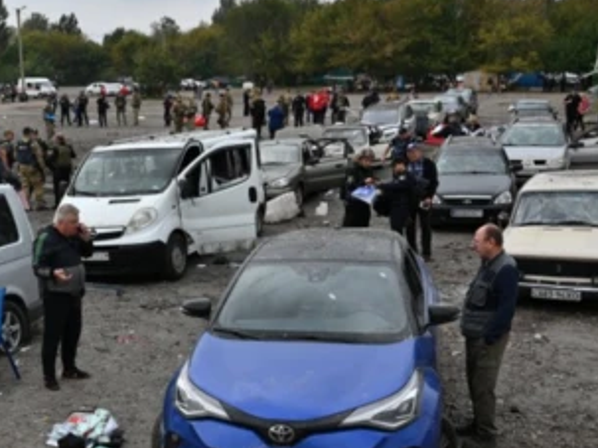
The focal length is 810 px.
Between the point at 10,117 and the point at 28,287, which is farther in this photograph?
the point at 10,117

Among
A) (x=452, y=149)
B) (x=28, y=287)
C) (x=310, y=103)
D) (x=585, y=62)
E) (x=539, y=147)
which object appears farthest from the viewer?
(x=585, y=62)

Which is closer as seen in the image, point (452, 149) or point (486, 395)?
point (486, 395)

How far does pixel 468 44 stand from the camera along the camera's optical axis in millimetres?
71770

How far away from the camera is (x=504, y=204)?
14.9 meters

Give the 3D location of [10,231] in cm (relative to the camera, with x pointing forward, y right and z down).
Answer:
(815, -301, 8)

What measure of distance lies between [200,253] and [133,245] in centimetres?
157

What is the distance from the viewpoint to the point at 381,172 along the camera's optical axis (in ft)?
74.6

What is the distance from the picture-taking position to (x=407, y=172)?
11729mm

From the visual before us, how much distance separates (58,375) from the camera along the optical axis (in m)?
7.49

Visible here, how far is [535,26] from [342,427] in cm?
6849

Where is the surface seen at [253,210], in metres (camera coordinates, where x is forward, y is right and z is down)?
(12.86, -0.73, -0.22)

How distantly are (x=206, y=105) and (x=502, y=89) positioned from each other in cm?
4675

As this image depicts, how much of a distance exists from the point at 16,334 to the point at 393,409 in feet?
16.1

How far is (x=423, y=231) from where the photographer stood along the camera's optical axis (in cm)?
1250

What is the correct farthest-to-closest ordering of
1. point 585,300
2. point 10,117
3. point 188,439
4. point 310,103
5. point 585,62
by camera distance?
1. point 585,62
2. point 10,117
3. point 310,103
4. point 585,300
5. point 188,439

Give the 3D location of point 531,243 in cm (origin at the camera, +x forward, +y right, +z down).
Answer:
(1036, 279, 25)

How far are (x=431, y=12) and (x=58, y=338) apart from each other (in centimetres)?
6754

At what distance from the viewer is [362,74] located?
78.5m

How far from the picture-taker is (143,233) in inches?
426

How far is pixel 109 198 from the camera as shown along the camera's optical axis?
11222 mm

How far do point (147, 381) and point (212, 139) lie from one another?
5.83 meters

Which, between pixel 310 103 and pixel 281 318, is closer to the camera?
pixel 281 318
